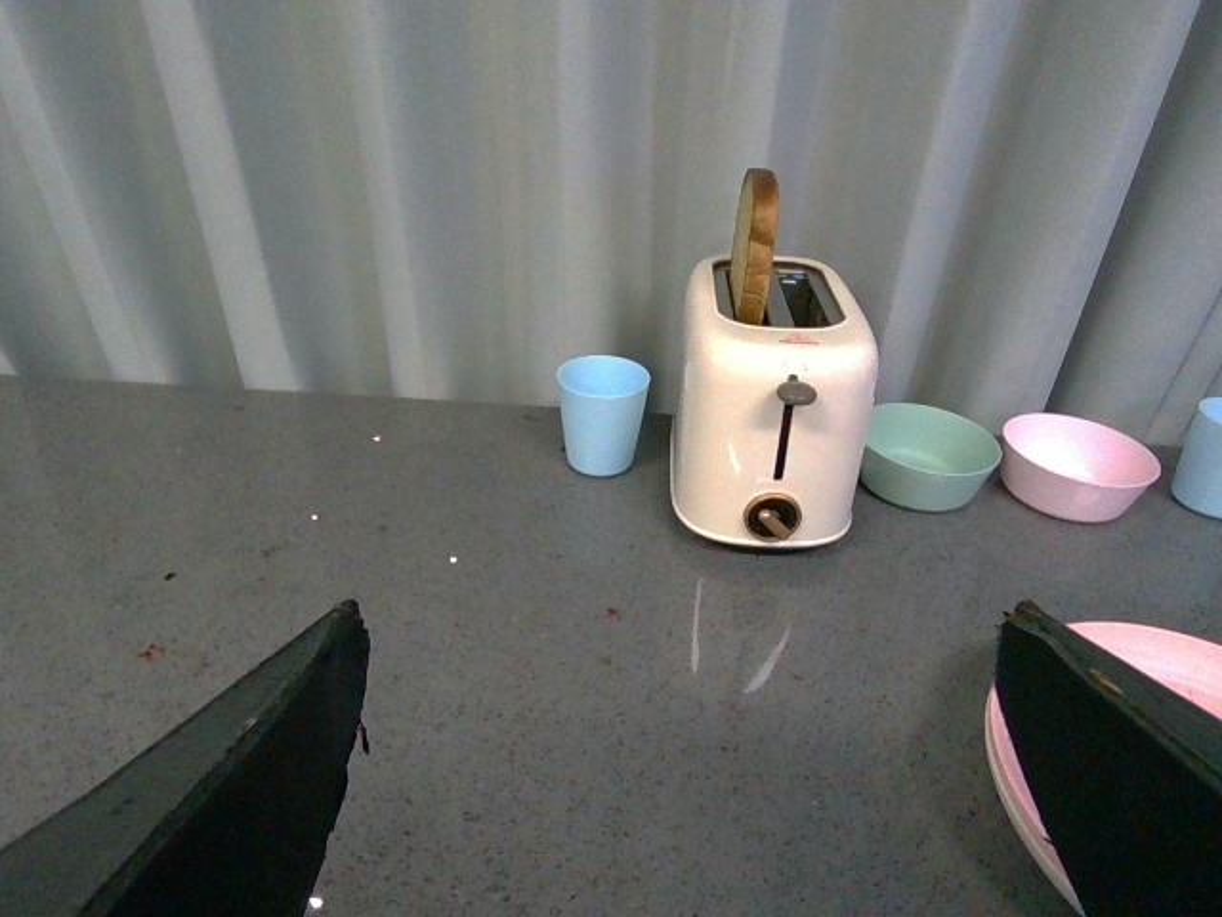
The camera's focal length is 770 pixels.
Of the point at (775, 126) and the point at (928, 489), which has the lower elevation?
the point at (928, 489)

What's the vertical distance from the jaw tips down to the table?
roughly 10.9 inches

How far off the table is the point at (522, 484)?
roughly 0.0 inches

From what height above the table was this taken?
roughly 13.7 inches

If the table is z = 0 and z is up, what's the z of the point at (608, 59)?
roughly 12.4 inches

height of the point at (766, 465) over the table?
roughly 3.2 inches

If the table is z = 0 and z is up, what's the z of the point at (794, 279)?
roughly 6.0 inches

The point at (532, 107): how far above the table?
roughly 11.0 inches

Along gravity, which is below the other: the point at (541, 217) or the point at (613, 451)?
the point at (613, 451)

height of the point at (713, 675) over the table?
roughly 0.0 inches

